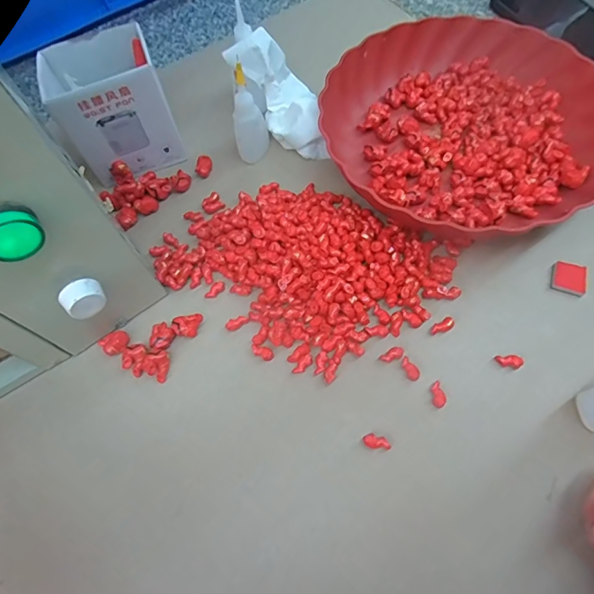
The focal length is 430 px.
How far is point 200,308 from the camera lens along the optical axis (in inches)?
13.70

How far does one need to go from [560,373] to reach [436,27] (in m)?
0.345

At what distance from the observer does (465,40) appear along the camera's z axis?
0.426 meters

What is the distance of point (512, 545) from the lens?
0.266 m

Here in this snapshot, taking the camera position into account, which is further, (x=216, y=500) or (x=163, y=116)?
(x=163, y=116)

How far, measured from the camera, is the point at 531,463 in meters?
0.285

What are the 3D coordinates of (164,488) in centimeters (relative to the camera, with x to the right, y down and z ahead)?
(-9.1, 13.2, 29.8)

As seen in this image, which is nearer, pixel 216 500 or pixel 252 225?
pixel 216 500

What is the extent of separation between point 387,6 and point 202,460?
537mm

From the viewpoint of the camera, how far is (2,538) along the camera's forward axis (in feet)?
0.927

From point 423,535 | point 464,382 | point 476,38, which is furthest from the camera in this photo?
point 476,38

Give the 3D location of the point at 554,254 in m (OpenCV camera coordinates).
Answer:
(0.207, -0.034, 0.347)

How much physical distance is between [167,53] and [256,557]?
0.515 meters

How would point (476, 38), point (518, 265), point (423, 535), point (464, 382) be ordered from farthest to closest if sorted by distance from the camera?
point (476, 38)
point (518, 265)
point (464, 382)
point (423, 535)

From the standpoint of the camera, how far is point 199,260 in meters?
0.358

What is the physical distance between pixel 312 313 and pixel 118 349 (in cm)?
15.0

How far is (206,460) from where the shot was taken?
11.94 inches

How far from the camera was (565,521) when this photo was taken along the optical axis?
0.882 ft

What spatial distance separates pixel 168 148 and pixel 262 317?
19.3 centimetres

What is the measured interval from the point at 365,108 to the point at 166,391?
32.6 cm

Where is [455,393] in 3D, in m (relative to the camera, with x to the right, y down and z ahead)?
(0.113, 0.069, 0.307)

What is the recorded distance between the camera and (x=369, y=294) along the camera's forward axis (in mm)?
332

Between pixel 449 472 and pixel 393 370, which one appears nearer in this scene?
pixel 449 472
